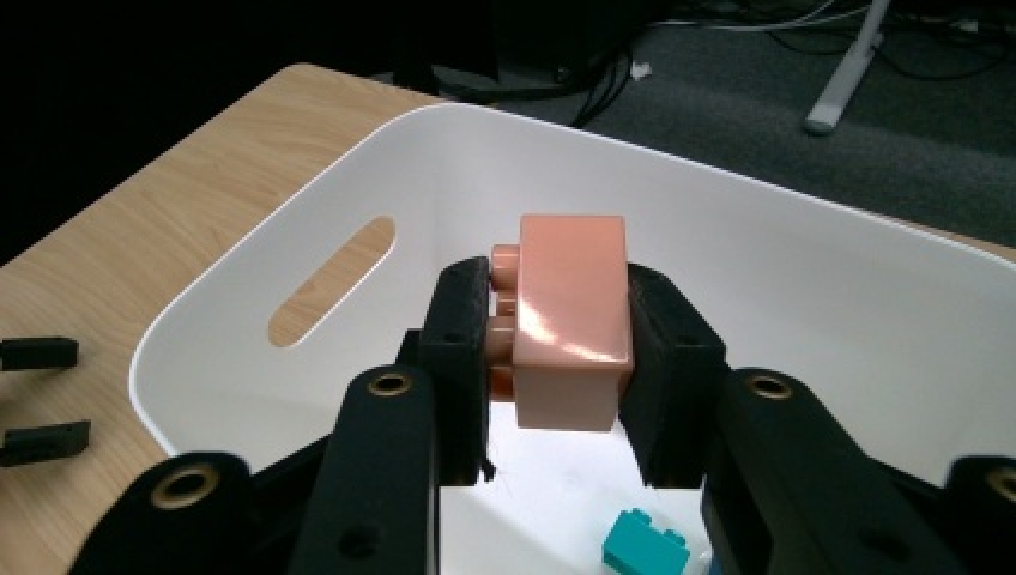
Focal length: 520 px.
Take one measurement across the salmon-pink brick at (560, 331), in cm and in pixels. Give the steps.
True span ≈ 4.3 cm
Edges: (560, 216), (560, 427)
Span in pixels = 427 − 216 = 211 px
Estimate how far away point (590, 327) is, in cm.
9.2
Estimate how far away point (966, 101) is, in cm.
140.6
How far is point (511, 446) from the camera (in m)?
0.289
